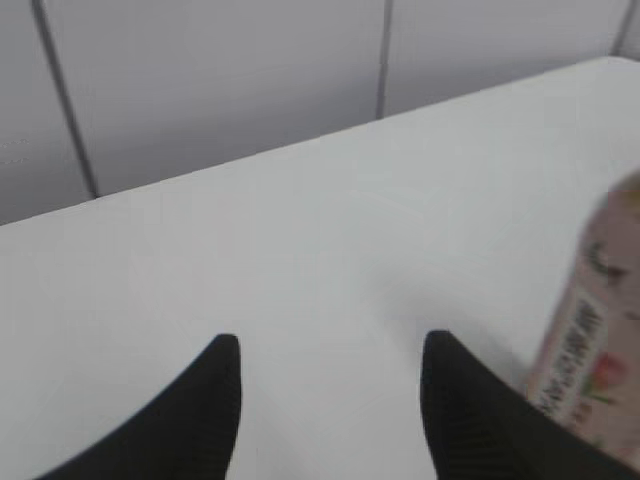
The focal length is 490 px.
Q: Quick check: how far is the blurred bottle at <590, 341> from the surface at <406, 196>?
(A) 7.1 inches
(B) 20.2 inches
(C) 12.0 inches
A: (C)
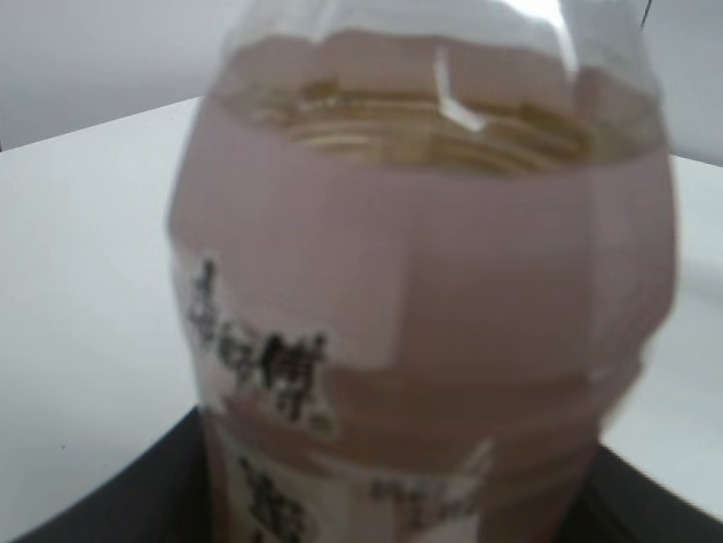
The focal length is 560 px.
Q: Quick check: how far is the surface at <52, 220> from the surface at <693, 379>?
(A) 8.5 inches
(B) 15.4 inches
A: (B)
